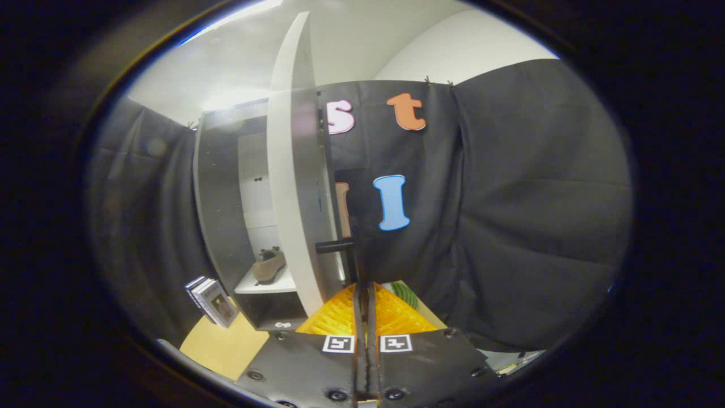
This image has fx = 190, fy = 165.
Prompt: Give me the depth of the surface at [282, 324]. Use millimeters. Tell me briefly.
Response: Roughly 476 mm from the viewpoint.

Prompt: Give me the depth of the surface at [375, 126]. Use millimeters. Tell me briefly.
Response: Roughly 800 mm from the viewpoint.

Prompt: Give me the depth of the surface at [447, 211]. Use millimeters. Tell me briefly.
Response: Roughly 921 mm from the viewpoint.

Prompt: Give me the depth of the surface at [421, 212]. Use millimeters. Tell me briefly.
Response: Roughly 900 mm from the viewpoint.

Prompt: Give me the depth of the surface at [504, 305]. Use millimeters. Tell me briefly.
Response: Roughly 627 mm from the viewpoint.

